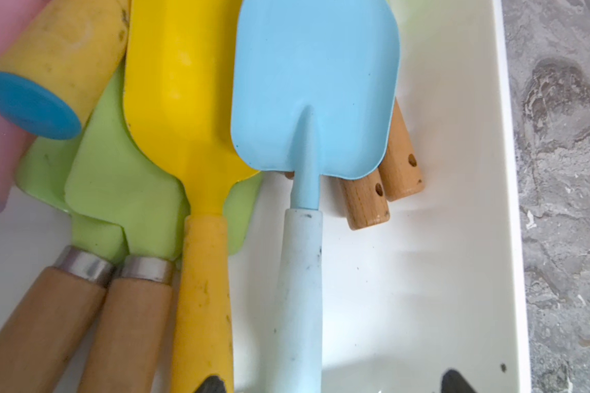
Prompt: For a viewer looking at a mirror reflection of this photo, which item sits on the right-hand side, the light blue shovel at (316, 33) or the yellow handle at (203, 321)?
A: the yellow handle
B: the light blue shovel
Response: A

Prompt: In a frame centered on the yellow handle at (203, 321) with image x pointing right, is the x coordinate of the light blue shovel at (316, 33) positive or negative?
A: negative
B: positive
Response: B

